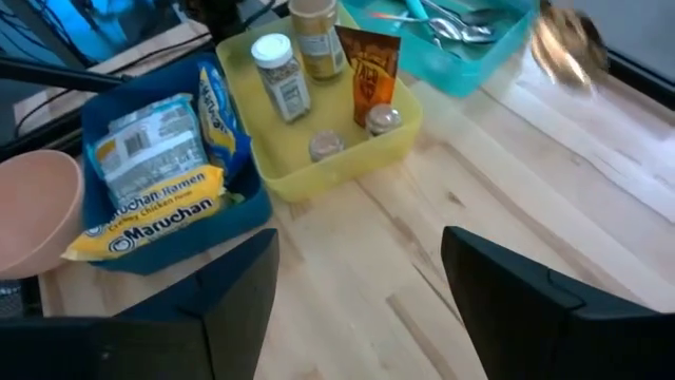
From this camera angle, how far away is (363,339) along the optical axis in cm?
32.0

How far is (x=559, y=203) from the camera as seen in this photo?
14.20 inches

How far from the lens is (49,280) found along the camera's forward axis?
395 millimetres

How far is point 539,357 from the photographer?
69 mm

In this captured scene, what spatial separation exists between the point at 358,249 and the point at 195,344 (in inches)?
12.43

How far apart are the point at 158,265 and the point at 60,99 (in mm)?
402

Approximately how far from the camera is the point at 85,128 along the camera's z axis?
42.1 centimetres

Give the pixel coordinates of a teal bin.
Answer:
(480, 48)

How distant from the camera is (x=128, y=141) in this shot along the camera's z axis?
38.0cm

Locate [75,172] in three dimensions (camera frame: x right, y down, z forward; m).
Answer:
(-0.303, -0.016, 0.395)

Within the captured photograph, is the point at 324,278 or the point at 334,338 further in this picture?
the point at 324,278

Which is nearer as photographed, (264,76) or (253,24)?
(264,76)

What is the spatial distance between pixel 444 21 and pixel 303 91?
10.14 inches

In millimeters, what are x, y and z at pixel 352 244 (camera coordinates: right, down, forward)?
(18, 62, 369)

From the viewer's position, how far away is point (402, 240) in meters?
0.364

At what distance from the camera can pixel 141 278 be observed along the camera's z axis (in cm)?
38.2

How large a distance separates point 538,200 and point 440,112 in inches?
6.21
